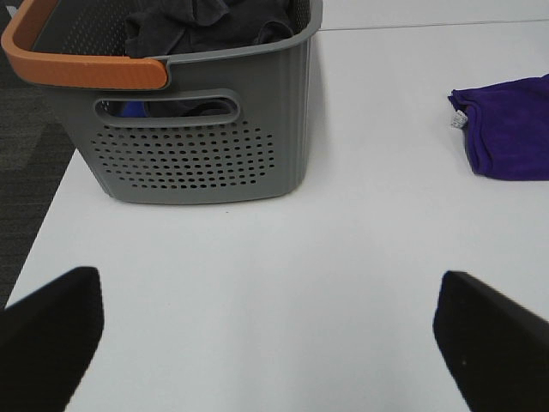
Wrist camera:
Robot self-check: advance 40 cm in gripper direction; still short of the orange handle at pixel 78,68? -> no
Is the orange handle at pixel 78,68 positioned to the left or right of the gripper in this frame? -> left
